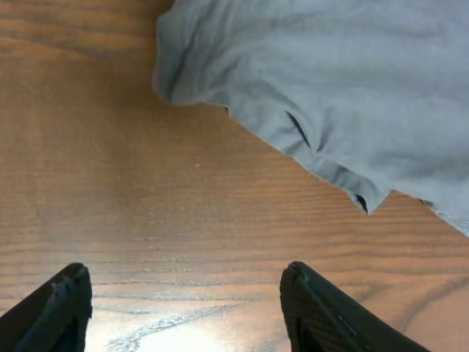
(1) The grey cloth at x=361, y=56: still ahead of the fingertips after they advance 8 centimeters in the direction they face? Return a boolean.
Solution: True
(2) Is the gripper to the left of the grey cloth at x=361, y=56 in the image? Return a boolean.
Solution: True
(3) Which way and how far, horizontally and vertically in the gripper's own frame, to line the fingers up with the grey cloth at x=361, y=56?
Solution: Right 13.4 centimeters / up 2.2 centimeters
